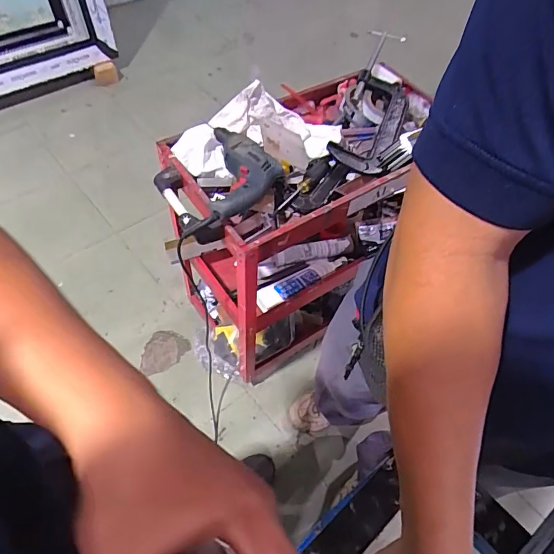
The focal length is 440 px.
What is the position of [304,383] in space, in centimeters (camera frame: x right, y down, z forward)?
(8.5, 32.7, 136.6)

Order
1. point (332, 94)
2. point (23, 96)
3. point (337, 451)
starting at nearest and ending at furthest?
point (332, 94) → point (337, 451) → point (23, 96)

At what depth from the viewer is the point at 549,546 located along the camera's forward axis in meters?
0.42

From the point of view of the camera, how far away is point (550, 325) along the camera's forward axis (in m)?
0.30

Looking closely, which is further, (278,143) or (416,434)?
(278,143)

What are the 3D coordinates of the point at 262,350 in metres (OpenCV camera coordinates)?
(-0.043, 0.221, 1.331)

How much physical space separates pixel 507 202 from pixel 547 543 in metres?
0.38

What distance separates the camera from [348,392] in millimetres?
858

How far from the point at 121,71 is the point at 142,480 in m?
2.54

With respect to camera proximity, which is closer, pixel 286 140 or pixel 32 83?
pixel 286 140

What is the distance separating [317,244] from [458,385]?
0.96 m

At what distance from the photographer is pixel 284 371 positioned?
1.42m

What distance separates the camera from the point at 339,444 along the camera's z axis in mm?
1304

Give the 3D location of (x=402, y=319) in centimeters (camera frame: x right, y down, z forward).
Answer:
(8.4, 2.8, 29.5)

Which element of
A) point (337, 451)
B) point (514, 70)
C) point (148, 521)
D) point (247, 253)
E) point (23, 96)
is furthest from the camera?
point (23, 96)

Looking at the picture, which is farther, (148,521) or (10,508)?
(10,508)

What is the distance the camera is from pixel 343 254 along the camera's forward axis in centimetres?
124.5

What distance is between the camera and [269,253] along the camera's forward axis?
839mm

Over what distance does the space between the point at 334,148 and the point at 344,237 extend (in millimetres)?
331

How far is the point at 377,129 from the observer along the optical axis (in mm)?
1068

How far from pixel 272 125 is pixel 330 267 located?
43.8 centimetres

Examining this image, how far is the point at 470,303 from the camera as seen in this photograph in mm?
267

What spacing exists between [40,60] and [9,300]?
236.5 centimetres
